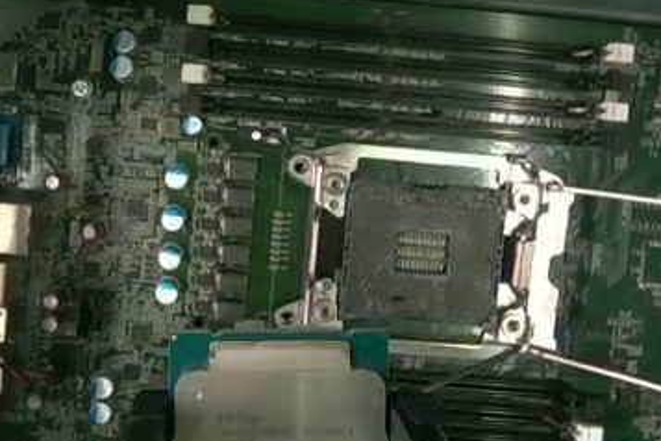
**How wide must the gripper open to fit around the socket?**
About 58 mm

**Depth of the socket from the viewer?**
About 270 mm

**Depth-wise, which is further back, the cpu or the motherboard?**
The motherboard

